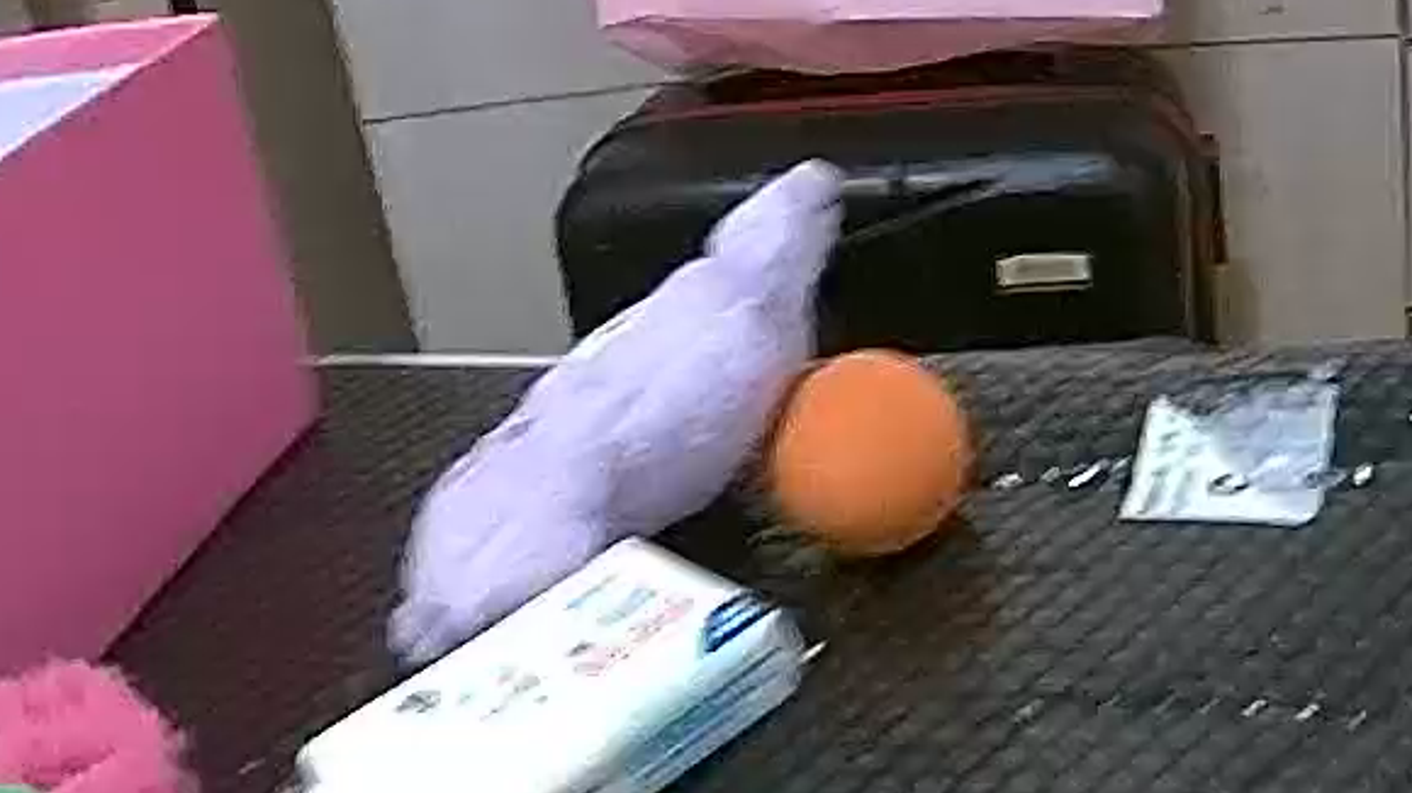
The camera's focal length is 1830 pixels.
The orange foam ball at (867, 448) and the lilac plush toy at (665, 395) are 4 centimetres apart.
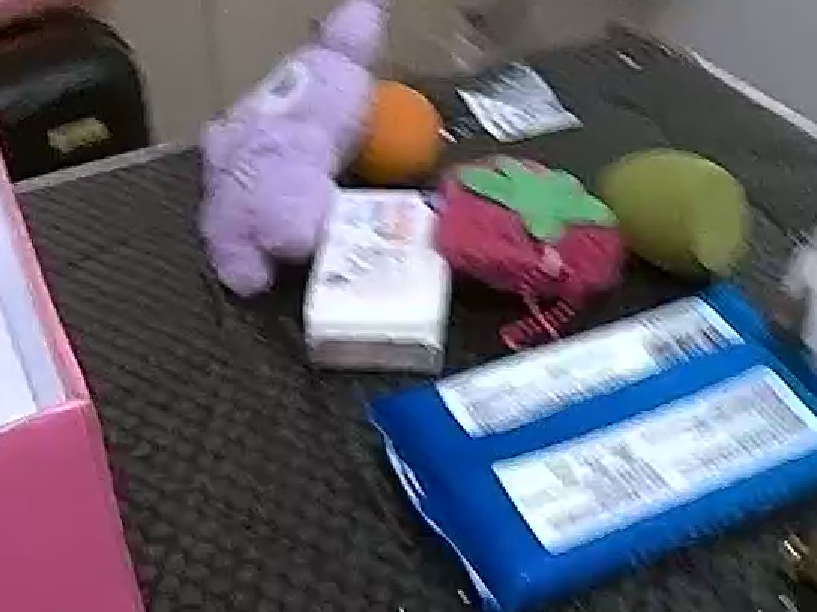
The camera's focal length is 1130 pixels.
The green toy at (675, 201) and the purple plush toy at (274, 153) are 14 centimetres apart.
